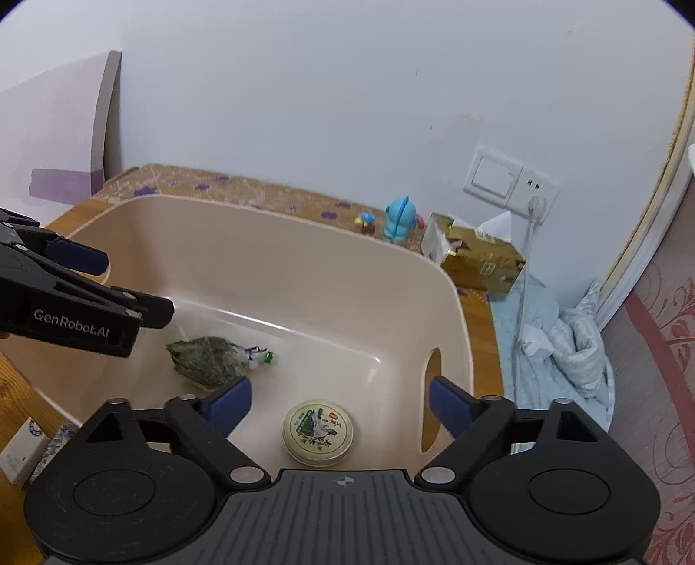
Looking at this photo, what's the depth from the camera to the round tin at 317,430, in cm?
I'd estimate 22.8 cm.

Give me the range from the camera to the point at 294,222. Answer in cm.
25.6 cm or so.

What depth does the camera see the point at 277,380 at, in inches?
Roughly 10.8 in.

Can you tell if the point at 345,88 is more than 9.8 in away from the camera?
yes

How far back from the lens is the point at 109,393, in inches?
Maybe 8.6 in.

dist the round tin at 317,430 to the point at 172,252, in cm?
Approximately 22.3 cm.

